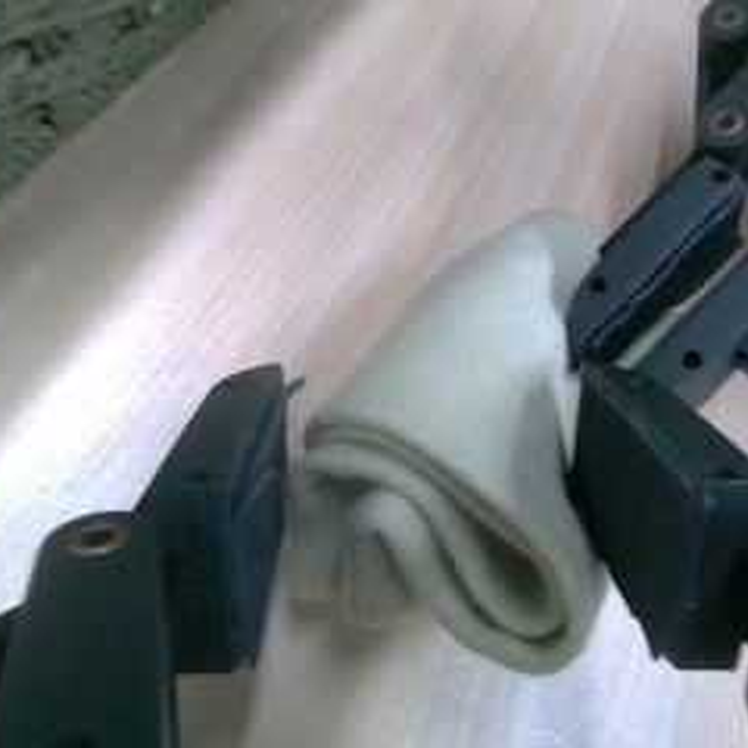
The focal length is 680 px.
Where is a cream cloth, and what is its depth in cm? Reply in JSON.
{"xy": [434, 522], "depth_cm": 8.1}
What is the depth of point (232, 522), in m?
0.068
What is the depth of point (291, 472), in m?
0.090
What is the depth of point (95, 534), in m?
0.063
